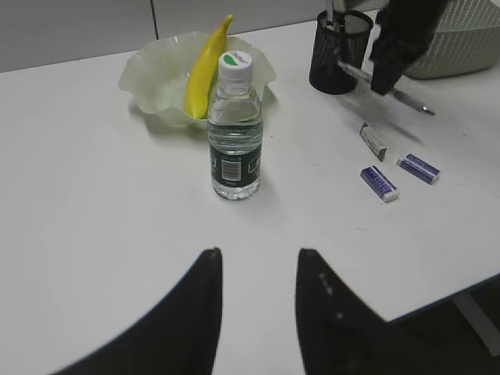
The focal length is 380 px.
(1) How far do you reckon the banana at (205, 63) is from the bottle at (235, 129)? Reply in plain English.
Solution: roughly 228 millimetres
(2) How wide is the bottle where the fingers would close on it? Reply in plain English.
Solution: Somewhere near 56 millimetres.
